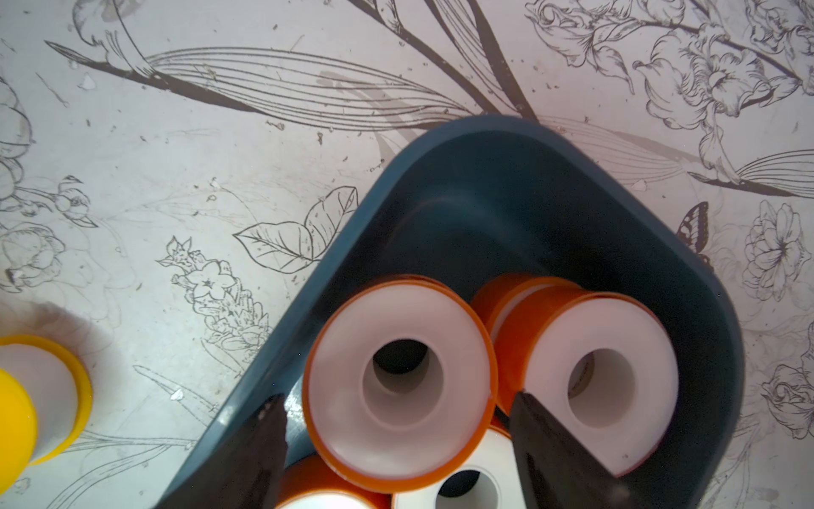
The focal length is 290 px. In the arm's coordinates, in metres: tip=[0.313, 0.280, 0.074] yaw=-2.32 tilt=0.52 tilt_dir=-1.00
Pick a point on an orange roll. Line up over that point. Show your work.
Orange roll: pixel (312, 488)
Where the gripper would land: (385, 354)
Error right in the picture ~ -0.034 m
Error up in the picture ~ -0.048 m
Picture right, in the arm's axes = (cos(yaw), sin(yaw)) = (cos(-2.32), sin(-2.32)) = (-0.681, -0.732)
Picture up, in the arm's axes = (-sin(yaw), cos(yaw)) = (0.732, -0.681)
Move = error right * picture right + error up * picture up = -0.034 * (-0.681, -0.732) + (-0.048) * (0.732, -0.681) = (-0.012, 0.058) m
Goal = tip + move = (0.313, 0.280) + (-0.012, 0.058) = (0.301, 0.338) m
Length of the move = sqrt((-0.012)**2 + 0.058**2) = 0.059 m
Lined up before moving (within 0.02 m)? 0.059 >= 0.02, so no
